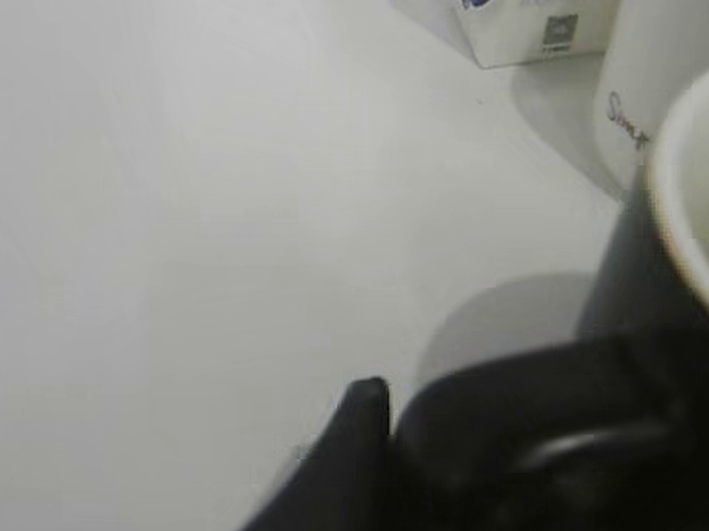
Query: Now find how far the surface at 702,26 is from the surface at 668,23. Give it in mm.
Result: 10
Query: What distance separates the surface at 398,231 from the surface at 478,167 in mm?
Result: 36
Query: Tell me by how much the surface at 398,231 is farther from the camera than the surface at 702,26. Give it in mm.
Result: 36
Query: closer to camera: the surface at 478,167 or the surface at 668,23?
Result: surface at 668,23
